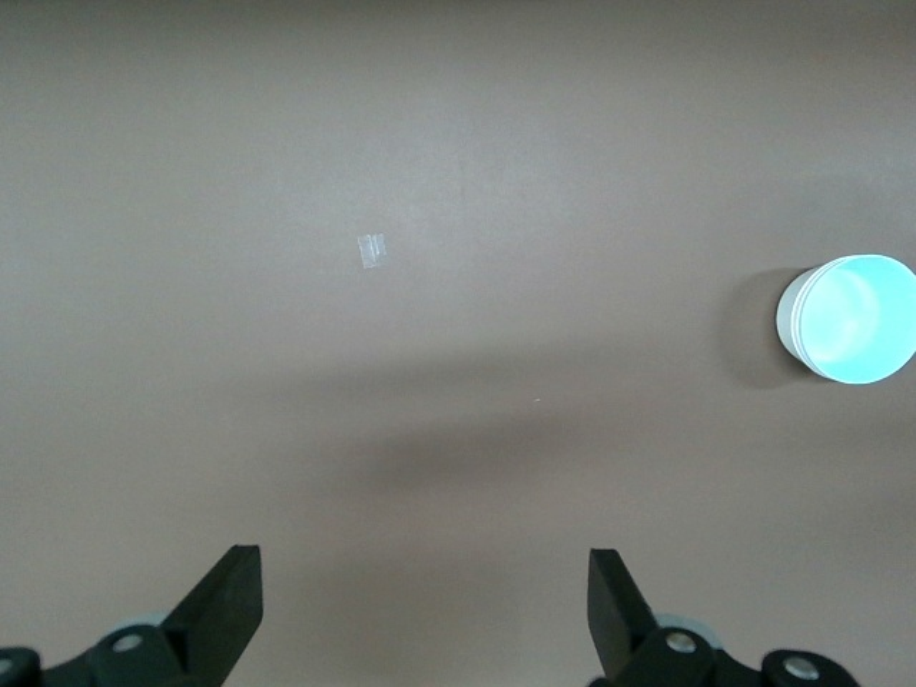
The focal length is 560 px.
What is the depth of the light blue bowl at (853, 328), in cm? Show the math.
Real size ≈ 12.0 cm
Opposite edges: (853, 256), (853, 382)
Apparent size = 382 - 256 = 126 px
Distance = focal length × real size / apparent size = 560 × 12.0 / 126 = 53.3 cm
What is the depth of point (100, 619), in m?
0.573
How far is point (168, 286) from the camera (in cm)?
52.9
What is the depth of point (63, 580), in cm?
56.6
